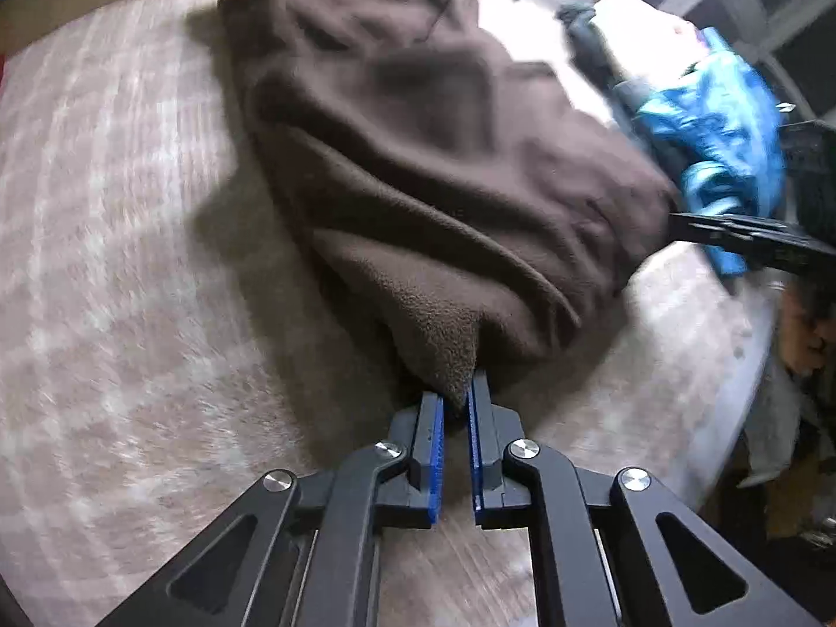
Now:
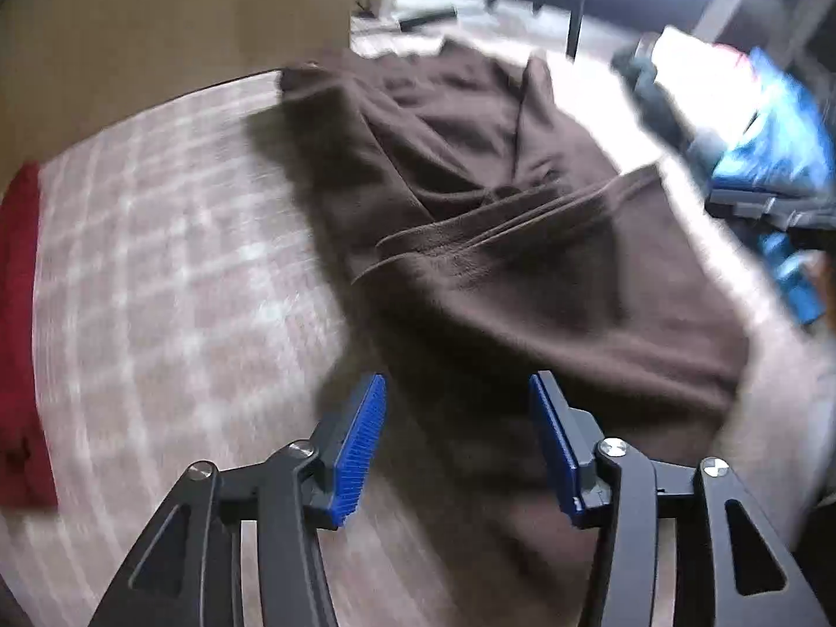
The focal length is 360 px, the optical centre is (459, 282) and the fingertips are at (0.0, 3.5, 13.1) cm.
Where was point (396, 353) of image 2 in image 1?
[272, 163]
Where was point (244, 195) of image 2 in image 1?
[171, 66]
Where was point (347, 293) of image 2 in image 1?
[240, 137]
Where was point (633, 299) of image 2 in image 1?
[507, 143]
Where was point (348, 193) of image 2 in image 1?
[260, 58]
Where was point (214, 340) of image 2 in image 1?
[116, 176]
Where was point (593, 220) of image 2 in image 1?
[466, 66]
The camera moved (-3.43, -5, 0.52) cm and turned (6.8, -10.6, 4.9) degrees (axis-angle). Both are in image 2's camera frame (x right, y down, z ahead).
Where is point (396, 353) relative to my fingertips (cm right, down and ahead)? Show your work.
In image 1: (272, 163)
Lens distortion: too large to triangulate
Depth by eye ≈ 15.1 cm
Right of the camera = (x - centre x) × depth / focal length = (396 - 459) × 15.1 / 360 = -2.6 cm
Down from the camera = (y - centre y) × depth / focal length = (353 - 282) × 15.1 / 360 = 3.0 cm
From the fingertips = (right, down, depth) - fingertips = (-2.6, 3.0, 15.1) - (0.0, 3.5, 13.1) = (-2.6, -0.5, 2.0) cm
Is that point where the fingertips would close? no
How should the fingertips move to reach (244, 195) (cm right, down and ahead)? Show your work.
In image 1: (171, 66)
Lens distortion: too large to triangulate
Depth by eye ≈ 17.5 cm
Right of the camera ≈ -12.3 cm
Down from the camera ≈ -5.0 cm
From the fingertips = (right, down, depth) - fingertips = (-12.3, -5.0, 17.5) - (0.0, 3.5, 13.1) = (-12.3, -8.5, 4.4) cm
Is that point where the fingertips would close? no
